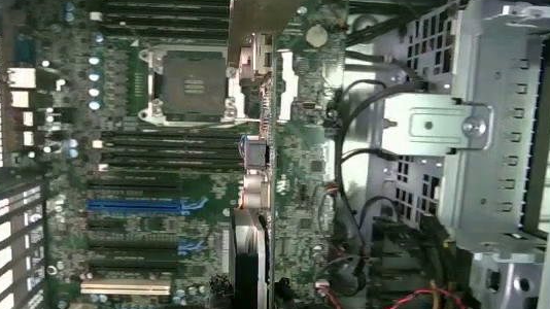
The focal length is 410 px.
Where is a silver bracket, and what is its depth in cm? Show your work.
Pixel: (422, 125)
Opposite edges: (384, 123), (492, 127)
Size in the image = √((492 − 384)² + (127 − 123)²) = 108 px
Physical size ≈ 8.7 cm
Depth = focal length × physical size ÷ size in the image = 410 × 8.7 ÷ 108 = 33.0 cm
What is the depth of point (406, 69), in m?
0.387
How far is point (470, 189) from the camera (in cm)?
32.4
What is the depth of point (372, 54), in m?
0.405
